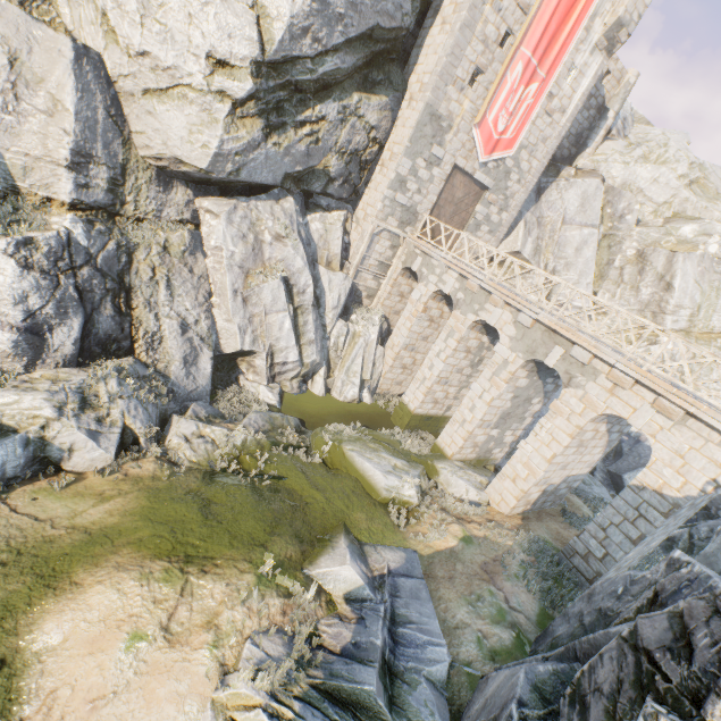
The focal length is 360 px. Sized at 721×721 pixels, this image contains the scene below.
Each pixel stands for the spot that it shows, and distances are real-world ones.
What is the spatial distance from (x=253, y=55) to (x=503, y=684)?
698 inches

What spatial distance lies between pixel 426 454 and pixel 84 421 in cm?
1217

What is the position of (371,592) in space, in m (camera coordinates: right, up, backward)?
(0.26, -5.48, -8.57)

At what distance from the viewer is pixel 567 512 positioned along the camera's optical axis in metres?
14.8

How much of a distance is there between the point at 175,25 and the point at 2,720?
17.3m

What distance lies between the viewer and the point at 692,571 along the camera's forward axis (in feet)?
20.5

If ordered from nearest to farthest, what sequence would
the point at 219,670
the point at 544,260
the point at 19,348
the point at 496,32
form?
the point at 219,670
the point at 19,348
the point at 496,32
the point at 544,260

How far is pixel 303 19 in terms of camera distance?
487 inches

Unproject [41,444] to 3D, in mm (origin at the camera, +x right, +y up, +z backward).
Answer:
(-8051, -2127, -9168)

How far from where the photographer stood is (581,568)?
1100 cm

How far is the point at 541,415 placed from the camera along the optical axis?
22.9 metres

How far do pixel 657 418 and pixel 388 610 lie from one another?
28.9 feet

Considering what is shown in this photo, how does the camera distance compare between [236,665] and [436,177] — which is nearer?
[236,665]

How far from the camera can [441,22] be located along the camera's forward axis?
52.6ft

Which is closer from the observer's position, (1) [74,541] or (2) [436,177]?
(1) [74,541]

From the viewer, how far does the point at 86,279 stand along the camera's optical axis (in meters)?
11.3

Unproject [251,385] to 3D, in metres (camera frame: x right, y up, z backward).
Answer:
(-4.79, -1.11, -15.96)

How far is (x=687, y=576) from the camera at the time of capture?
6.25 meters

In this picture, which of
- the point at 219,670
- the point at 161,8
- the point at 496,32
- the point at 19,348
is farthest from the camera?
the point at 496,32

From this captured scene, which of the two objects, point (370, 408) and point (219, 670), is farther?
point (370, 408)

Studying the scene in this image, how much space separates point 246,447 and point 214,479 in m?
1.68

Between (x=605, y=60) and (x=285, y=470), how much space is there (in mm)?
25309

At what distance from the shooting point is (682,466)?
9484 millimetres
